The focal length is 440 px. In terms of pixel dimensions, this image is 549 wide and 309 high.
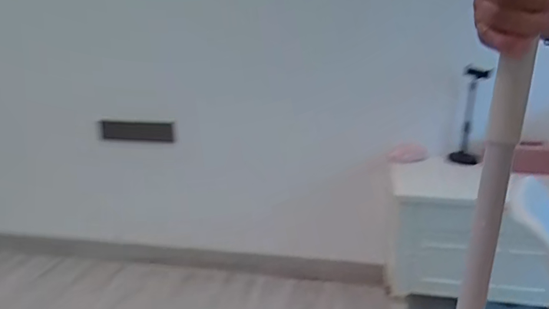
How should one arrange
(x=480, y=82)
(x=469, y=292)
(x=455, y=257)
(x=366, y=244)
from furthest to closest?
1. (x=366, y=244)
2. (x=480, y=82)
3. (x=455, y=257)
4. (x=469, y=292)

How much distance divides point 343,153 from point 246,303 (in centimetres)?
88.7

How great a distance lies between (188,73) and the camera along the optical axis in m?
0.758

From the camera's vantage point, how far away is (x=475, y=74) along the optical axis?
1512 mm

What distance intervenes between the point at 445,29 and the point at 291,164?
62.6cm

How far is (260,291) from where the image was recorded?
2.019m

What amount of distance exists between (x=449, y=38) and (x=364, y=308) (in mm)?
1089

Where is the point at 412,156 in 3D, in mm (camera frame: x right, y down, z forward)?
(500, 7, 1599)

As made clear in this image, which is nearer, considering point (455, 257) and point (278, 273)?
point (455, 257)

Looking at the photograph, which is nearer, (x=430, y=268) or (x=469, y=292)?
(x=469, y=292)

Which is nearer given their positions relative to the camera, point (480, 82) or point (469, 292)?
point (469, 292)

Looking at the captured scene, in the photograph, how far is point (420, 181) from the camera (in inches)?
65.93

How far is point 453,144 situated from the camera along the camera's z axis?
1649 mm

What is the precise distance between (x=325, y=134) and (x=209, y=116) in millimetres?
435

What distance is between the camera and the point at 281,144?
1312 millimetres

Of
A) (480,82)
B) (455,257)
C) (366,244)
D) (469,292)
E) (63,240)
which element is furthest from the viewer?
(63,240)

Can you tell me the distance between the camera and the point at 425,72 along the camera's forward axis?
1.415 m

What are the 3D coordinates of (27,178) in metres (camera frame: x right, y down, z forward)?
(-0.863, 0.083, 1.541)

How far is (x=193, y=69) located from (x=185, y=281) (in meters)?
1.531

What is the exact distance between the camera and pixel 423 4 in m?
1.123

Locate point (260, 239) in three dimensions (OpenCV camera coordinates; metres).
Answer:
(-0.063, 0.370, 1.934)

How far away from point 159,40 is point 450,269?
1.191 m

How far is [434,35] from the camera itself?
4.259 feet
